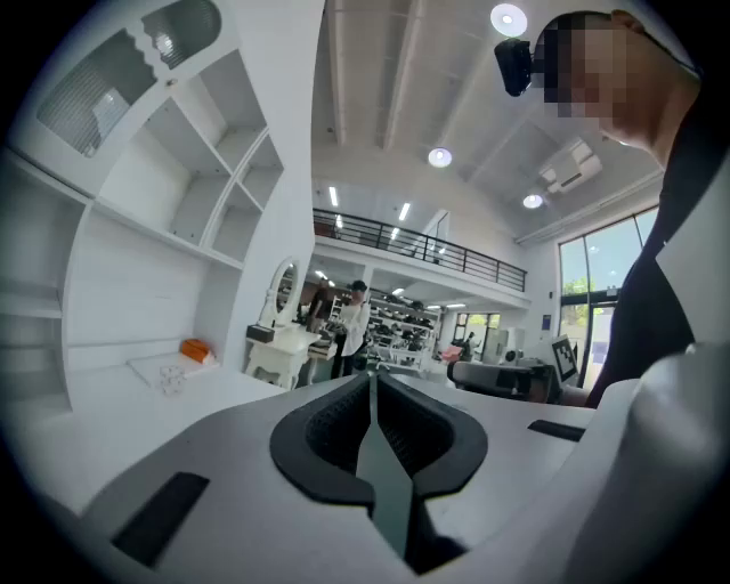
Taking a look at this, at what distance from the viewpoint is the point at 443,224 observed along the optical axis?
381.1 centimetres

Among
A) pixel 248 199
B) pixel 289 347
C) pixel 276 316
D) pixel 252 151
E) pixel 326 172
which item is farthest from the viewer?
pixel 326 172

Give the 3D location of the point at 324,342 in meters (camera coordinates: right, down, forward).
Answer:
(-0.510, 0.597, 1.936)

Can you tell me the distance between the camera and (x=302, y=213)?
1.794 m

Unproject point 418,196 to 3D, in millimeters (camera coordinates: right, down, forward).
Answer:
(1033, -1978, 3264)

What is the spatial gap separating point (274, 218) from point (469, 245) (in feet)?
13.120

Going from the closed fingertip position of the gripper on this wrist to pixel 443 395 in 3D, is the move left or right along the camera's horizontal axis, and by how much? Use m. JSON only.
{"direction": "right", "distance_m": 0.031}

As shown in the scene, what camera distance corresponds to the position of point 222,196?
497 millimetres

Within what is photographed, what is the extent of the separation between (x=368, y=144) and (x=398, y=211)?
1671 mm

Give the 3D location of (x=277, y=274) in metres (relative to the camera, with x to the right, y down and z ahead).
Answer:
(-0.878, -0.168, 1.562)

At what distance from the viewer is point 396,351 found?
13.045 feet

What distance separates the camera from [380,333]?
4.114 meters

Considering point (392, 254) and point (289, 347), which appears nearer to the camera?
point (289, 347)

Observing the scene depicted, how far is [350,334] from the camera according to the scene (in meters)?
2.178

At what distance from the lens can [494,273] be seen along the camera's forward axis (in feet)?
12.200

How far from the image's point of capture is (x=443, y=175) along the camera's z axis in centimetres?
322.1

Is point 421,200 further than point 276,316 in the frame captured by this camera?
Yes

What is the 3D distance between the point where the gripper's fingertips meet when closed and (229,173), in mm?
834

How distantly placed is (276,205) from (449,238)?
360.3cm

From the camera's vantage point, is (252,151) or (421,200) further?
(421,200)

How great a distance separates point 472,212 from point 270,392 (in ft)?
14.691

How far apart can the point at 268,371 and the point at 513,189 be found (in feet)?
17.176

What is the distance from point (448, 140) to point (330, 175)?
93.55 inches

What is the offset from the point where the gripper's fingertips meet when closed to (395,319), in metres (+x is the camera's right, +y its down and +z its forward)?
(0.659, 0.651, 4.115)

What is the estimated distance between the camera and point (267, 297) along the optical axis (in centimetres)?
147.4

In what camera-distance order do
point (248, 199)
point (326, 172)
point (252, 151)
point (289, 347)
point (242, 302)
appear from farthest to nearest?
point (326, 172)
point (289, 347)
point (242, 302)
point (248, 199)
point (252, 151)

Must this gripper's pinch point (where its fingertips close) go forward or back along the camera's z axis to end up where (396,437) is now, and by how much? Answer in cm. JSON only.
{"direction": "back", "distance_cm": 2.7}
